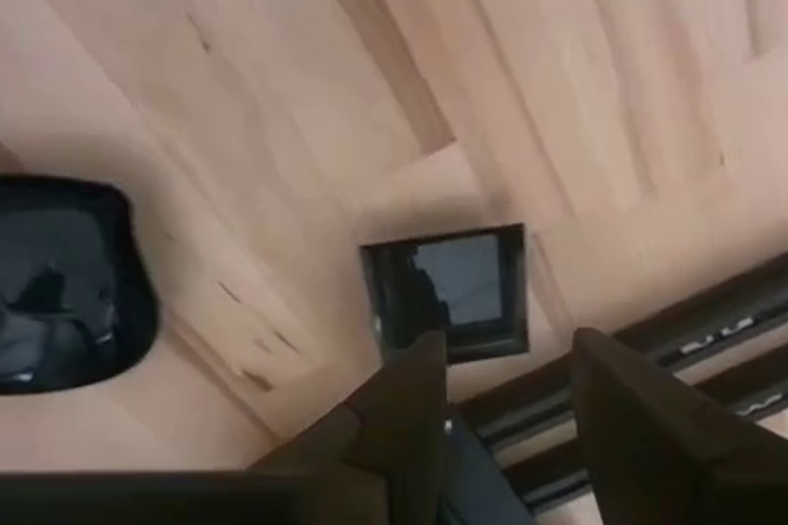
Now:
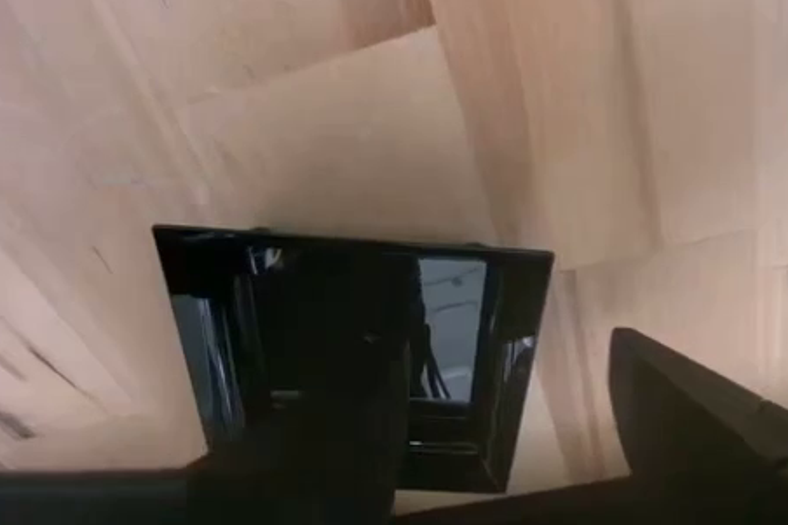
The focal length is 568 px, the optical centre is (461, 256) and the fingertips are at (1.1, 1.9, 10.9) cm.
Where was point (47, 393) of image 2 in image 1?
[282, 359]
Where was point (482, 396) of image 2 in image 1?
[507, 310]
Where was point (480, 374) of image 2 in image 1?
[504, 297]
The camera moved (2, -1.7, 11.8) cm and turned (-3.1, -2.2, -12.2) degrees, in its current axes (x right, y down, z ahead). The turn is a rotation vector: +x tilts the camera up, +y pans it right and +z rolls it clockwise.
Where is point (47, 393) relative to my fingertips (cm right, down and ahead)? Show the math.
In image 1: (282, 359)
Lens distortion: small
With the camera's turn undone = (282, 359) rotated by (3.1, 2.2, 12.2) degrees = (293, 290)
Shift in x = 293 - 47 = 246 px
Pixels from centre = 293 - 461 = -168 px
Depth = (focal length * move right - pixels from centre * move ahead) / shift = (568 * 2 - (-168) * 11.8) / 246 = (1136 - (-1982.4)) / 246 = 3118.4 / 246 = 12.7 cm
Right of the camera = (x - centre x) * depth / focal length = (47 - 461) * 12.7 / 568 = -9.3 cm
Down from the camera = (y - centre y) * depth / focal length = (393 - 256) * 12.7 / 568 = 3.1 cm
Offset = (right, down, depth) - fingertips = (-9.3, 3.1, 12.7) - (1.1, 1.9, 10.9) = (-10.4, 1.2, 1.8) cm
Between the fingers? no
